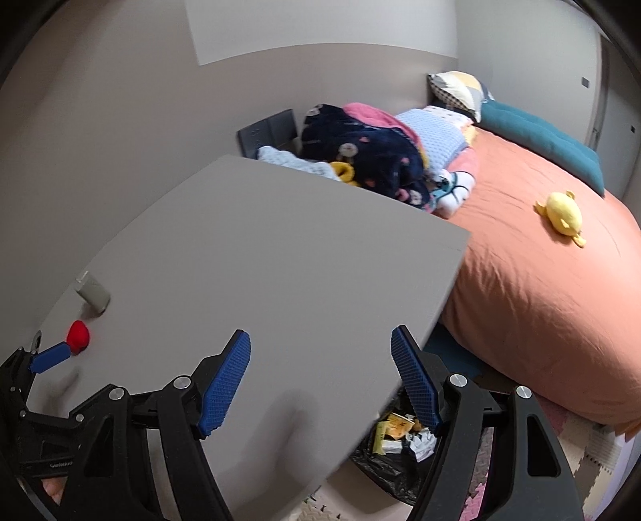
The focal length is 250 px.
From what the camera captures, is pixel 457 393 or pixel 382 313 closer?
pixel 457 393

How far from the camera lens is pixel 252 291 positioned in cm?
23.7

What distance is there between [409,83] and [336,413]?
4.635 ft

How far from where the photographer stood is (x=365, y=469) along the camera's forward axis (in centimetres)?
49.2

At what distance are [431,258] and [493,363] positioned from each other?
800 millimetres

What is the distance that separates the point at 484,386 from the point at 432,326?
883mm

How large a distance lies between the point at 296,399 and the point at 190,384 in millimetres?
117

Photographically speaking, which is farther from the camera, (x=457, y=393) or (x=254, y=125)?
(x=254, y=125)

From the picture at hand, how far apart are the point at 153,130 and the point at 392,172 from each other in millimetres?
474

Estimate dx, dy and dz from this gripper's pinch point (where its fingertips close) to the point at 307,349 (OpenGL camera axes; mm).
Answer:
(-12, -29, -65)

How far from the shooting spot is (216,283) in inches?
9.80

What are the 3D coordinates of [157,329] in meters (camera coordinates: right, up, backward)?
(-0.175, -0.064, -0.217)

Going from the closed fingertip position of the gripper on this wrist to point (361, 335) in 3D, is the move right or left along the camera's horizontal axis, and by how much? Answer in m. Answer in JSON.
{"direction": "right", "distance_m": 0.032}

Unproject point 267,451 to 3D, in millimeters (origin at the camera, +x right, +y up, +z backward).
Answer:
(-40, -134, -143)

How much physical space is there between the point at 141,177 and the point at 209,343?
1.208ft

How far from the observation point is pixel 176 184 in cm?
42.1

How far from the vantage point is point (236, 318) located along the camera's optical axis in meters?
0.219

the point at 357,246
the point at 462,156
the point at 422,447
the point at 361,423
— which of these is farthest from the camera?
the point at 462,156

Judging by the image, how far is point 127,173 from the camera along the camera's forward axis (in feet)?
1.059

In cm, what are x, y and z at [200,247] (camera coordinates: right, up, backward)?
(-15.3, 2.9, -28.9)

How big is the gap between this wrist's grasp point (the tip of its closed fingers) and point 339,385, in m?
0.069

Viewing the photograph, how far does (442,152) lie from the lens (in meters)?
0.668

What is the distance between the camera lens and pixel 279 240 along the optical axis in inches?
10.99

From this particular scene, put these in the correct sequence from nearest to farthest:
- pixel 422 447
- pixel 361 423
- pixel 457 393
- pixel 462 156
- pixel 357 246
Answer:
pixel 457 393, pixel 361 423, pixel 357 246, pixel 422 447, pixel 462 156

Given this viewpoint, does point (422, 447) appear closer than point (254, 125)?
No

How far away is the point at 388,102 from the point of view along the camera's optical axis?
890 mm

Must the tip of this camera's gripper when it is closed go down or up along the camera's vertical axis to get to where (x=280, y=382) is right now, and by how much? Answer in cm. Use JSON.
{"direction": "down", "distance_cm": 5.3}
